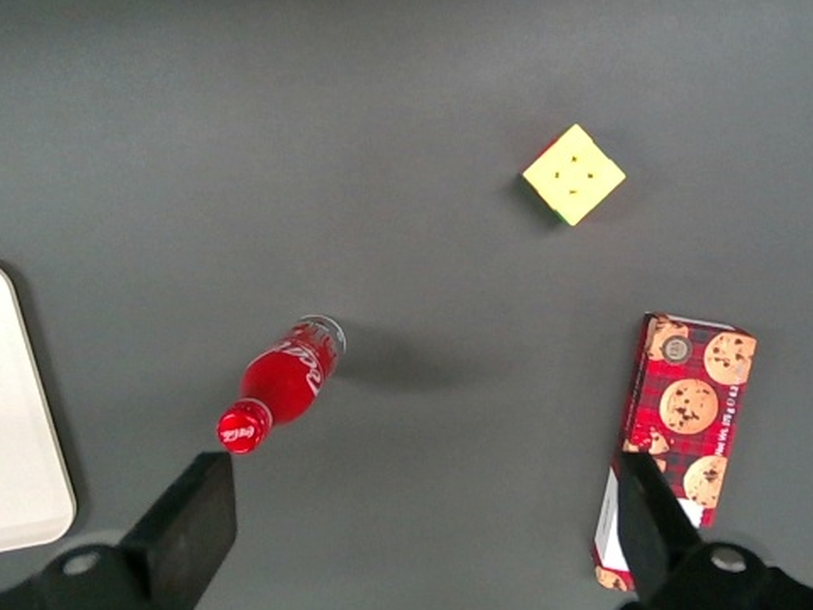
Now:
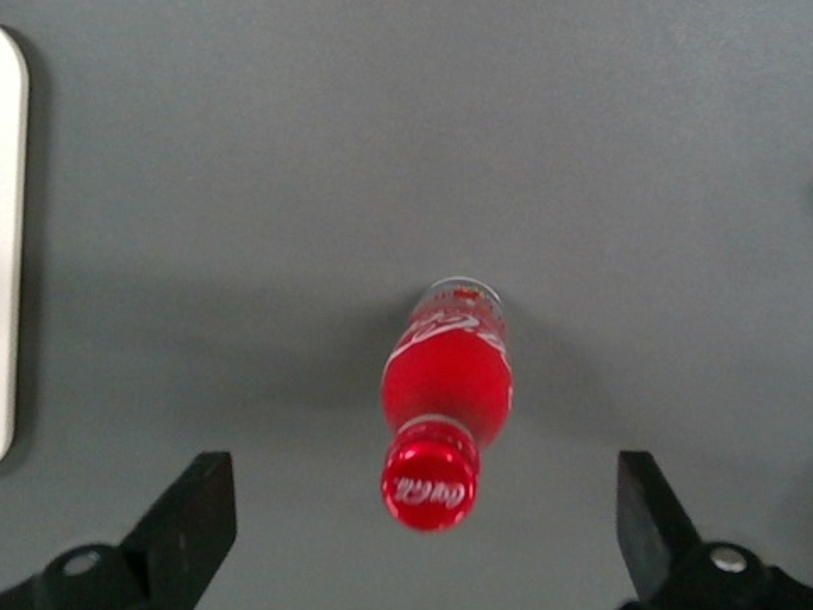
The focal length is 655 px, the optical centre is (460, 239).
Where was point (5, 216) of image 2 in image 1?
[27, 370]
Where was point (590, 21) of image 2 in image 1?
[325, 139]
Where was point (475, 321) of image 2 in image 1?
[288, 343]
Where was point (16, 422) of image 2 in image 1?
[76, 495]
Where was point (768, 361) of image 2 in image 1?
[512, 304]
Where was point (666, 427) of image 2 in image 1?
[466, 366]
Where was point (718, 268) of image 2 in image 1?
[459, 258]
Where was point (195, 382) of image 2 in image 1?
[173, 432]
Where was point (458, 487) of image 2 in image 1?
[249, 427]
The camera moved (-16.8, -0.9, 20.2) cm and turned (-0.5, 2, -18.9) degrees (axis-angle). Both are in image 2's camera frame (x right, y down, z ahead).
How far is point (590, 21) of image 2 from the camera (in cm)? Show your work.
Match in image 1: (325, 139)
Lens distortion: small
Without the rotation = (325, 139) rotated by (0.5, -2, 18.9) degrees = (342, 90)
Parallax in x = 342 - 590 = -248 px
Pixels from centre = 342 - 460 = -118 px
Depth = (focal length * move right - pixels from centre * move ahead) / parallax = (655 * (-16.8) - (-118) * 20.2) / (-248) = (-11004 - (-2383.6)) / (-248) = -8620.4 / (-248) = 34.8 cm
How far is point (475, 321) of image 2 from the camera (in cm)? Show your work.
Match in image 1: (288, 343)
Lens distortion: small
Without the rotation = (288, 343) rotated by (0.5, -2, 18.9) degrees = (240, 273)
Parallax in x = 240 - 475 = -235 px
Pixels from centre = 240 - 460 = -220 px
Depth = (focal length * move right - pixels from centre * move ahead) / parallax = (655 * (-16.8) - (-220) * 20.2) / (-235) = (-11004 - (-4444)) / (-235) = -6560 / (-235) = 27.9 cm
